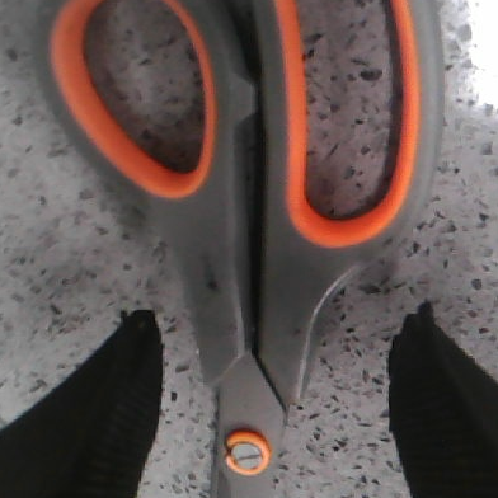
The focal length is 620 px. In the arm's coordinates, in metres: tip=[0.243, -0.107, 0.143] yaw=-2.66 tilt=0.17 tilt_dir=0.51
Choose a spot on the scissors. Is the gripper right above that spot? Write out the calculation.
Scissors: at (261, 272)
Spot straight below the gripper: (289, 315)
Gap right in the image ≈ -0.007 m
Gap up in the image ≈ 0.007 m
Image right, in the arm's axes = (cos(yaw), sin(yaw)) = (cos(-2.66), sin(-2.66)) = (-0.886, -0.463)
Image up, in the arm's axes = (-sin(yaw), cos(yaw)) = (0.463, -0.886)
Move = gap right × image right + gap up × image up = -0.007 × (-0.886, -0.463) + 0.007 × (0.463, -0.886) = (0.009, -0.003) m
Target = tip + move = (0.243, -0.107) + (0.009, -0.003) = (0.252, -0.110) m
Length of the move = √(0.009² + (-0.003)²) = 0.009 m
Lined up (within 0.02 m)? 0.009 < 0.02, so yes
